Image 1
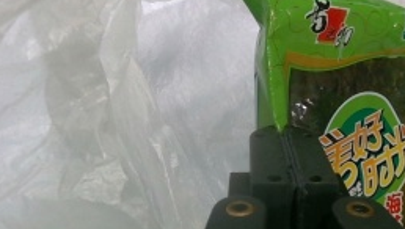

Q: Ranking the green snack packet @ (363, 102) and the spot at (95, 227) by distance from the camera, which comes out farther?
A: The spot at (95, 227)
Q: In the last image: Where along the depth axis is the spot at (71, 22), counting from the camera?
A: 8.4 inches
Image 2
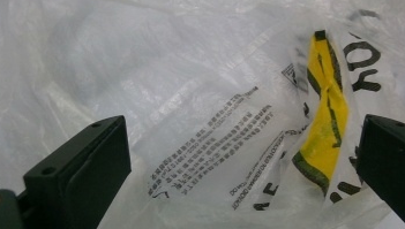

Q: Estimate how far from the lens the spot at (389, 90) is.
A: 5.8 inches
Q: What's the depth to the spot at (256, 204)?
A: 6.3 inches
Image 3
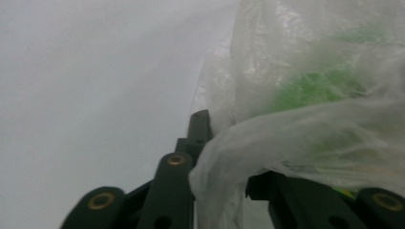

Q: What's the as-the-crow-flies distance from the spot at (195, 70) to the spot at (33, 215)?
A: 4.9 inches
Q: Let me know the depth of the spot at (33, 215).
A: 4.5 inches
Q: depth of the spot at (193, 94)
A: 5.2 inches
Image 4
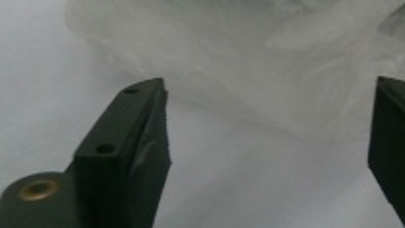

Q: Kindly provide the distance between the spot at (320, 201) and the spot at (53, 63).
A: 4.6 inches
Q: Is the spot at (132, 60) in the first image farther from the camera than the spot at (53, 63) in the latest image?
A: Yes
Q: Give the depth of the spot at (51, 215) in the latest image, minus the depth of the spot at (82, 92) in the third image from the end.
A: -4.2 inches
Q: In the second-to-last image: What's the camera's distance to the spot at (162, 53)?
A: 5.6 inches
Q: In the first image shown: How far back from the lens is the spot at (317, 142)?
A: 3.6 inches
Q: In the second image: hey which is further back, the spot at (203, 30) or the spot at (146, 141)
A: The spot at (203, 30)
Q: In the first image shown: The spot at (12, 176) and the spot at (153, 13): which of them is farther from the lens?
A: The spot at (153, 13)
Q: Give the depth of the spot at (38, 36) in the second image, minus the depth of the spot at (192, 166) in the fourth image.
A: 0.9 inches
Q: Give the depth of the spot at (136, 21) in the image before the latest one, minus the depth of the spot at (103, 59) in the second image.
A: -1.5 inches
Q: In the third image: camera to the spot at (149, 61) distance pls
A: 5.5 inches
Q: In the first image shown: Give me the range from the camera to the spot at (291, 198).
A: 2.9 inches
